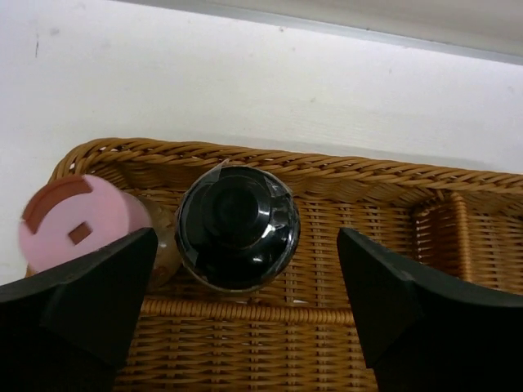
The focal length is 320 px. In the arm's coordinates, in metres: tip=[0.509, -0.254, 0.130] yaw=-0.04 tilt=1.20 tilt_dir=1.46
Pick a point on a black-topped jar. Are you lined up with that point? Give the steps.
Black-topped jar: pixel (239, 216)
Spot straight below the gripper: (245, 235)
Error right in the picture ≈ -0.004 m
Error up in the picture ≈ 0.005 m
Picture right, in the arm's axes = (cos(yaw), sin(yaw)) = (cos(-0.04), sin(-0.04)) = (0.999, -0.040)
Picture up, in the arm's axes = (-sin(yaw), cos(yaw)) = (0.040, 0.999)
Move = error right × picture right + error up × picture up = -0.004 × (0.999, -0.040) + 0.005 × (0.040, 0.999) = (-0.004, 0.005) m
New position = tip + move = (0.509, -0.254) + (-0.004, 0.005) = (0.505, -0.249) m
Distance to move = √((-0.004)² + 0.005²) = 0.006 m
Lined up (within 0.02 m)? 0.006 < 0.02, so yes
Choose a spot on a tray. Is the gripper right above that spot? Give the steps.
Tray: pixel (283, 336)
Spot straight below the gripper: (245, 235)
Error right in the picture ≈ 0.041 m
Error up in the picture ≈ -0.054 m
Picture right, in the arm's axes = (cos(yaw), sin(yaw)) = (cos(-0.04), sin(-0.04)) = (0.999, -0.040)
Picture up, in the arm's axes = (-sin(yaw), cos(yaw)) = (0.040, 0.999)
Move = error right × picture right + error up × picture up = 0.041 × (0.999, -0.040) + (-0.054) × (0.040, 0.999) = (0.039, -0.056) m
New position = tip + move = (0.509, -0.254) + (0.039, -0.056) = (0.548, -0.310) m
Distance to move = √(0.039² + (-0.056)²) = 0.068 m
Lined up (within 0.02 m)? 0.068 ≥ 0.02, so no
